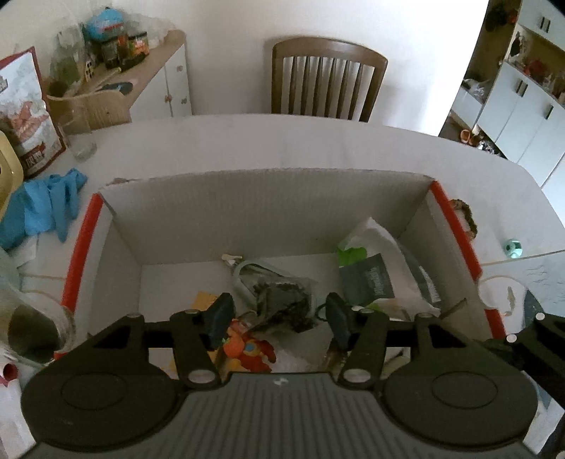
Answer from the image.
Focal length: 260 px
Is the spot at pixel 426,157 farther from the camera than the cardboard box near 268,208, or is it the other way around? The spot at pixel 426,157
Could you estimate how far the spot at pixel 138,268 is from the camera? 0.23m
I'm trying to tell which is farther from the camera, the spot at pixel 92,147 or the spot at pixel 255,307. The spot at pixel 92,147
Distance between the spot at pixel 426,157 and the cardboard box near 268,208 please 0.35m
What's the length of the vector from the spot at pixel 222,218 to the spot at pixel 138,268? 0.11m
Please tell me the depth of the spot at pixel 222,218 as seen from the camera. 0.21m
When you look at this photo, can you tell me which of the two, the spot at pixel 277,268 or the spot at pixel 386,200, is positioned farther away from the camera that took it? The spot at pixel 277,268
